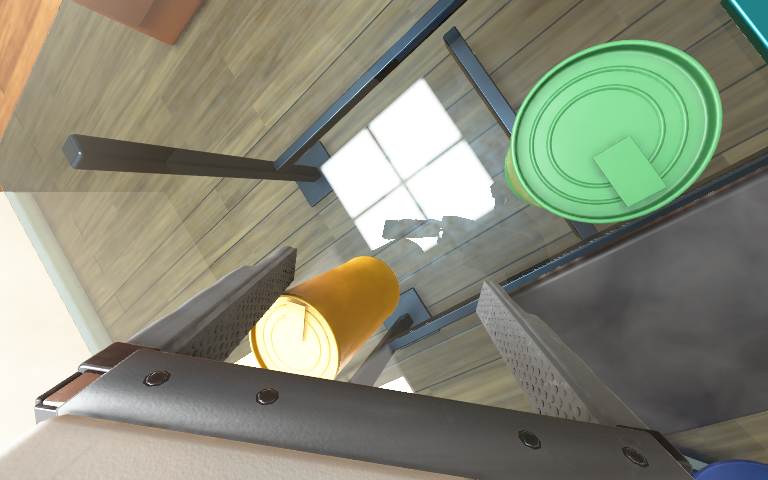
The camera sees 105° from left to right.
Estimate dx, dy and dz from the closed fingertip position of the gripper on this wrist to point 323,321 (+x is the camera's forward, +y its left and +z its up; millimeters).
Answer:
(-27, 39, -21)

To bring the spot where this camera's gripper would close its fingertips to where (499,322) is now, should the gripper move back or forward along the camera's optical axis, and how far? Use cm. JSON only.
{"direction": "back", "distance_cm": 3.7}

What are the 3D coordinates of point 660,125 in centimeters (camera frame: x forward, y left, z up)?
(11.1, -10.3, 4.3)

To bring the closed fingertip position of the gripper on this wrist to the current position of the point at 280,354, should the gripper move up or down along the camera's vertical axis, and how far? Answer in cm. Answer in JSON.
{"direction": "down", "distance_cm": 4.8}

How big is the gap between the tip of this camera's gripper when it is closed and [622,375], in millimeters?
185

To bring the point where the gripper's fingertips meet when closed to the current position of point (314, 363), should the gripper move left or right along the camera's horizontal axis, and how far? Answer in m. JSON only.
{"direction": "left", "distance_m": 0.047}

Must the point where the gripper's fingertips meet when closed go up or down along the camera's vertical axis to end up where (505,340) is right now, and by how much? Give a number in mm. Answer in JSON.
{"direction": "down", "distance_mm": 26}

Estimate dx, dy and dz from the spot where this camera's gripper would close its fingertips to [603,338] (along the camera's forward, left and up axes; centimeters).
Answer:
(1.1, -15.8, -4.4)

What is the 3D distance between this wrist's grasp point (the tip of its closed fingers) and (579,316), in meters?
0.146

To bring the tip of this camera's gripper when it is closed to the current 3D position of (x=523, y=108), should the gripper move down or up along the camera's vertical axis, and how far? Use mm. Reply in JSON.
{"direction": "up", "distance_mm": 82}

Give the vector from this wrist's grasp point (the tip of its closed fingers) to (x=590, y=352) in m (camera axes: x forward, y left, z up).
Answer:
(0.016, -0.151, -0.056)

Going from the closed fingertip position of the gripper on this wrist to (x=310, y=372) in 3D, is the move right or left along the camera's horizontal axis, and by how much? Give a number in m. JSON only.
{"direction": "left", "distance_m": 0.050}

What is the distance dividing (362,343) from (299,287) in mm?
62

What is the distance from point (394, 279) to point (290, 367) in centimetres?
12.1

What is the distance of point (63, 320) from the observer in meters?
1.682

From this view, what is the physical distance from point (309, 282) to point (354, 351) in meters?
0.057

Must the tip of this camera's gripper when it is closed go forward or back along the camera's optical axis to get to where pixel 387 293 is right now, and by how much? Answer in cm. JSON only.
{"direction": "forward", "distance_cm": 5.1}

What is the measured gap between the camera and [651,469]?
0.064 m

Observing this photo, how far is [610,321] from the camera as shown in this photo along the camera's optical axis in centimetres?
21.5

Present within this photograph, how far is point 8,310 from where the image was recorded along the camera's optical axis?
1.539 metres
